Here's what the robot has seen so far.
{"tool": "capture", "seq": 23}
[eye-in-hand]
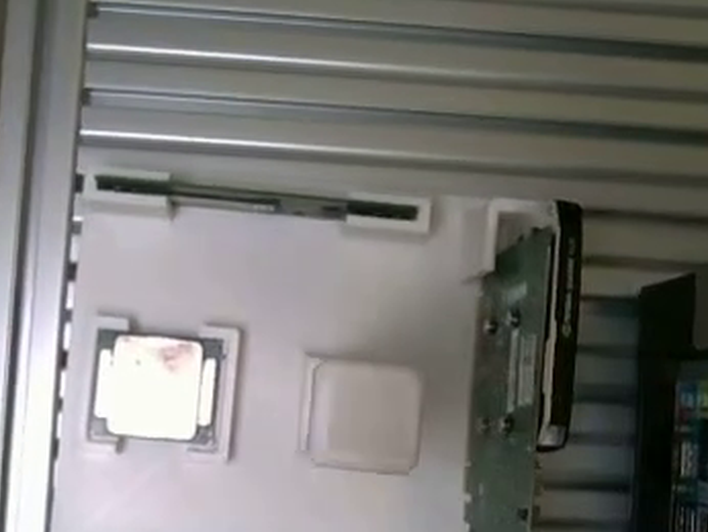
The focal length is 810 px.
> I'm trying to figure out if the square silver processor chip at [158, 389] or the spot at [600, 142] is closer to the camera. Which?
The square silver processor chip at [158, 389]
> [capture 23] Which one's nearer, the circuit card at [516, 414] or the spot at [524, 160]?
The circuit card at [516, 414]
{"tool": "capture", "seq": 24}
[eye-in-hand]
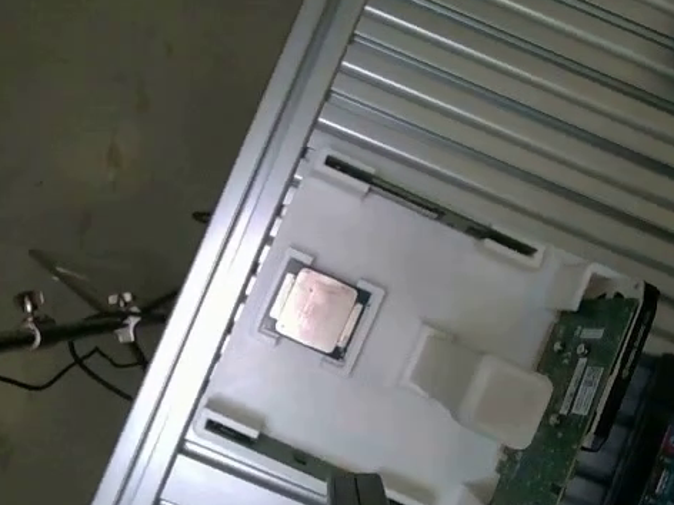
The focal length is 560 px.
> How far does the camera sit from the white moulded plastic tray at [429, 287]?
0.347 m
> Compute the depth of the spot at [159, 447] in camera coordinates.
0.337 m
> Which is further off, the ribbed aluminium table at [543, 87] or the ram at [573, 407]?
The ribbed aluminium table
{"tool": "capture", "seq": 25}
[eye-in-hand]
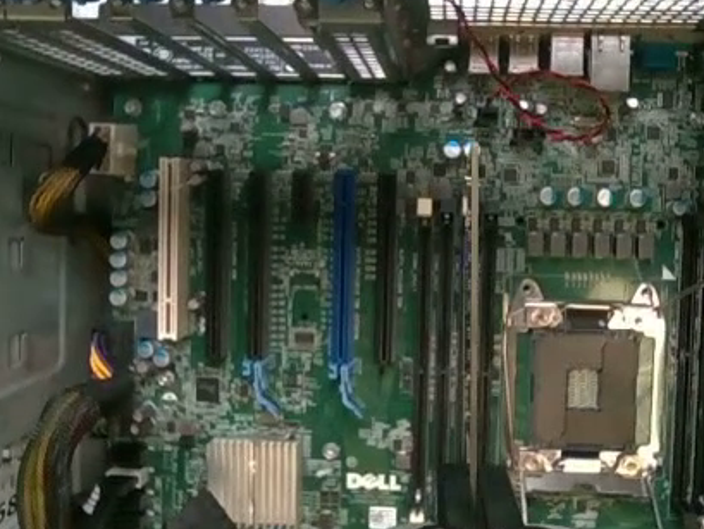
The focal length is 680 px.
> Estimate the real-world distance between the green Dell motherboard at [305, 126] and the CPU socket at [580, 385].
0.183 m
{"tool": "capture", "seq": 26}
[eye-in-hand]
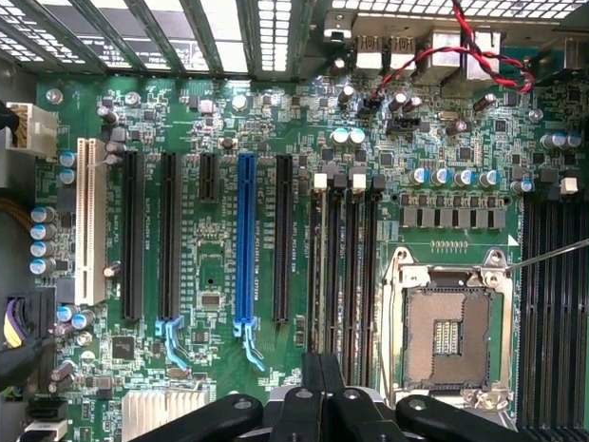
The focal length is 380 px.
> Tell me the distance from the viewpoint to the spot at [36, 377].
0.190 m
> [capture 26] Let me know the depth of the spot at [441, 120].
0.217 m
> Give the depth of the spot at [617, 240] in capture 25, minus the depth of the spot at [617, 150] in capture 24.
-0.060 m
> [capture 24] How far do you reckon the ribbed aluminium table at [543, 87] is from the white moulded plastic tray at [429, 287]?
0.151 m
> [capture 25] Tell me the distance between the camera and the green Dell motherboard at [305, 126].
0.332 m
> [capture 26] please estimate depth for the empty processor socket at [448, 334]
0.216 m
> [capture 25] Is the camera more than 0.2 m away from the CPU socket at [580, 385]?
Yes
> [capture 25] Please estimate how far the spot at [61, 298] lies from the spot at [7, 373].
0.044 m
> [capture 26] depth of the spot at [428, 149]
0.216 m
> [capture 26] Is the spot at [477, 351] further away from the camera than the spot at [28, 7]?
Yes
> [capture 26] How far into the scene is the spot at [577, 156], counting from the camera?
0.221 m
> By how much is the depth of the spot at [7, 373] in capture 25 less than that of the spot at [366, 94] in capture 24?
0.076 m
